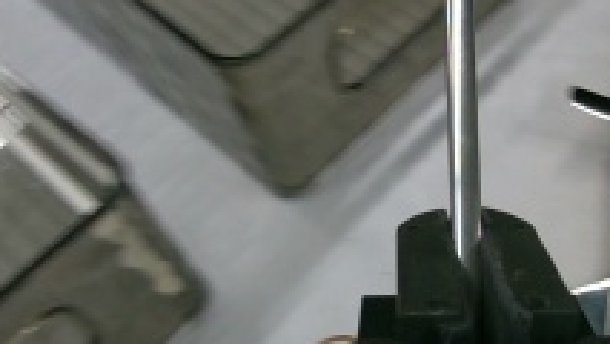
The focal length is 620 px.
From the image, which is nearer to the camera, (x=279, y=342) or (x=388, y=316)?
(x=388, y=316)

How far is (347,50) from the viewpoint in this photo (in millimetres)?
206

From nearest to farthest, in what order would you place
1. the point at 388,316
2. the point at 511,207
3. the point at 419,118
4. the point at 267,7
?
the point at 388,316 < the point at 511,207 < the point at 419,118 < the point at 267,7

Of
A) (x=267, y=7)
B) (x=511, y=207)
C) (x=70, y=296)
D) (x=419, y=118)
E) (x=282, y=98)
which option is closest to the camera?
(x=70, y=296)

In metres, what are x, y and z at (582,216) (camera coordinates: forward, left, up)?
(0.213, -0.101, -0.016)

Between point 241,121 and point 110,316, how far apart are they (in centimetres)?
7.1

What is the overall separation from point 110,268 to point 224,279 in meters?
0.061

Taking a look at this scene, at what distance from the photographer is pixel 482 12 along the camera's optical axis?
0.261 metres

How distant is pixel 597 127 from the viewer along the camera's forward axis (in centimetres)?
23.1

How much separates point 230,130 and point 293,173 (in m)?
0.027

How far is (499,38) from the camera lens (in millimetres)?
264

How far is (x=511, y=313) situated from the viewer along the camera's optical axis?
0.074 metres

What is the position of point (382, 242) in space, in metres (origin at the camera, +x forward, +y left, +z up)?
(0.223, -0.029, -0.026)

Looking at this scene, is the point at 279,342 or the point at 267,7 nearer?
the point at 279,342

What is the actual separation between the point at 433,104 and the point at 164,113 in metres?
0.113

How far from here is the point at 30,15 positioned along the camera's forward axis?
321mm

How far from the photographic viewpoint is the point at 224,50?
0.285m

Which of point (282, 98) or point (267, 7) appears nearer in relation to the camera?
point (282, 98)

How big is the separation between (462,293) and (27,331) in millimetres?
123

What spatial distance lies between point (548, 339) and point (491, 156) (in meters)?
0.170

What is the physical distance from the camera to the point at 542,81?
0.248m

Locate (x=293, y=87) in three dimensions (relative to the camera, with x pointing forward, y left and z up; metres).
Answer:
(0.198, 0.003, 0.026)

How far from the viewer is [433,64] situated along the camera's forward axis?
0.837 feet
